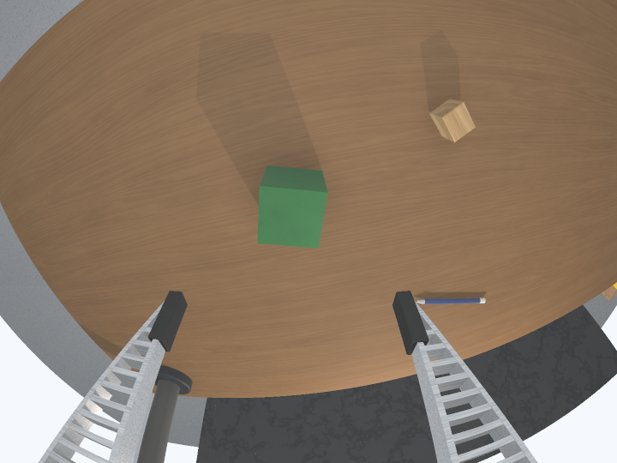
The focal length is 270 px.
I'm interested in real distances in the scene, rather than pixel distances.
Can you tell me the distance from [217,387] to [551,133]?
682 millimetres

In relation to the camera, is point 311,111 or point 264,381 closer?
point 311,111

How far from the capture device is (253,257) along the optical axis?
285mm

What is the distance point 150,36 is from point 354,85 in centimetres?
18.5

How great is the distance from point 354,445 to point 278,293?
59.2 centimetres

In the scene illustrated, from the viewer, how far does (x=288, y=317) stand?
0.338 meters

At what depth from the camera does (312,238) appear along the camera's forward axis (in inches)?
8.48

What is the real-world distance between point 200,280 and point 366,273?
19.7 cm

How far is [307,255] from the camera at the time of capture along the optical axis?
0.286m

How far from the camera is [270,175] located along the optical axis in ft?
0.694

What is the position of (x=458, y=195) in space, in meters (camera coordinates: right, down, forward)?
(0.160, -0.038, 0.254)

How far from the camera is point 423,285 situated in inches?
12.56

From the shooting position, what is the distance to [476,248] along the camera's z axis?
29.3 centimetres

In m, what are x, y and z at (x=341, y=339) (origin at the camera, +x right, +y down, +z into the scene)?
(0.048, 0.158, 0.370)

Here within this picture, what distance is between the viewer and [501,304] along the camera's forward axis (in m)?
0.360

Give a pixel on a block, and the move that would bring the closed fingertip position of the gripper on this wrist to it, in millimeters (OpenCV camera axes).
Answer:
(291, 207), offset (-2, -51, 77)

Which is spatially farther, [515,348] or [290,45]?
[515,348]

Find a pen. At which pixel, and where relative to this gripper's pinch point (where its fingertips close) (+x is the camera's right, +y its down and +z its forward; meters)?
[452,301], offset (0.211, 0.064, 0.208)
